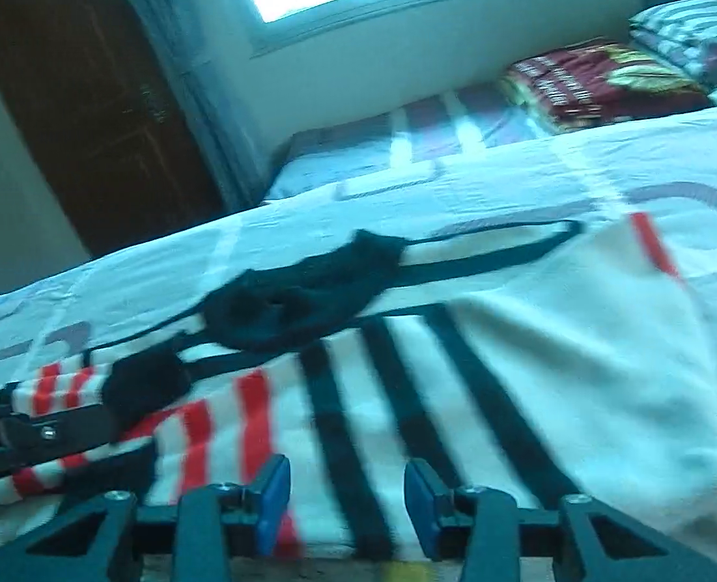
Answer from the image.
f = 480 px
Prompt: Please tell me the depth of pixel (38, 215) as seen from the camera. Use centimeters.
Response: 196.3cm

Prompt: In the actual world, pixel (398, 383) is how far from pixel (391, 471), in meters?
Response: 0.052m

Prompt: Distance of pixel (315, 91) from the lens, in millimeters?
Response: 1757mm

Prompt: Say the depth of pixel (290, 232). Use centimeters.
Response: 44.2cm

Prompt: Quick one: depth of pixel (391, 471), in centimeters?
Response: 19.8cm

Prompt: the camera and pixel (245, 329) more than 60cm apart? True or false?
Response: False

